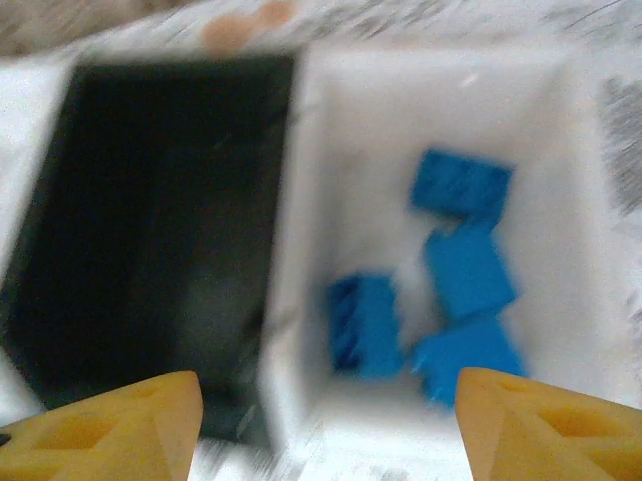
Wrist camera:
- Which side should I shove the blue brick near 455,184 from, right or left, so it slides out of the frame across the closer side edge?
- Left
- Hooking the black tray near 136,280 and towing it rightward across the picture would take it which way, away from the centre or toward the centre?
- Toward the centre
